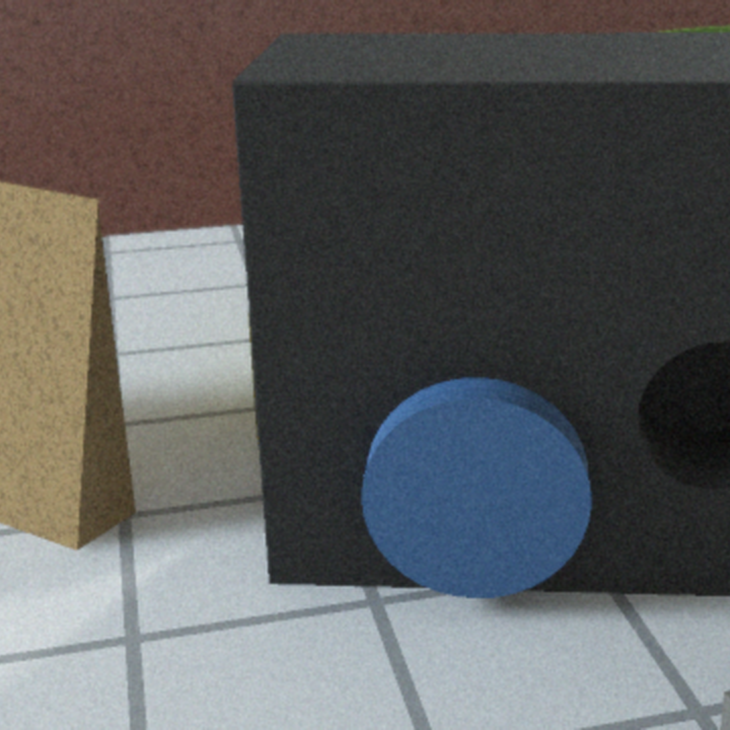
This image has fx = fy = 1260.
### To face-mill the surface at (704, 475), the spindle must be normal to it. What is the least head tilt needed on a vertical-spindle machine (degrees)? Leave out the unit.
4

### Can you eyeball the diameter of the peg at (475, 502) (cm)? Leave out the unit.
5.2

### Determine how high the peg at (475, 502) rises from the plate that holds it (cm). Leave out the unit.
1.1

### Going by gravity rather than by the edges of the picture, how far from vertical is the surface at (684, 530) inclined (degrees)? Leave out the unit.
0

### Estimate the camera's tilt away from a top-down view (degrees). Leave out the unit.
66

